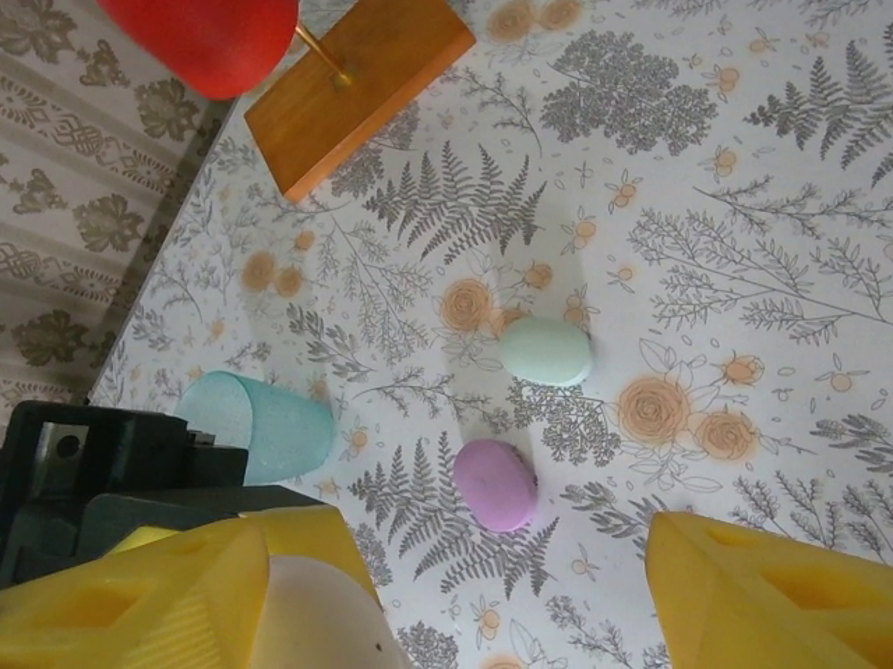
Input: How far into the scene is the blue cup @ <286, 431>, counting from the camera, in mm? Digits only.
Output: 362
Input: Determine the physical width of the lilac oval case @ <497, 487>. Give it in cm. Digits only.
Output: 4.2
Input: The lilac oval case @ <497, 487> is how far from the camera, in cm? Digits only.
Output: 33.2
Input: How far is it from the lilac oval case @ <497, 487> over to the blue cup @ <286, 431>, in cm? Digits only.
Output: 14.4
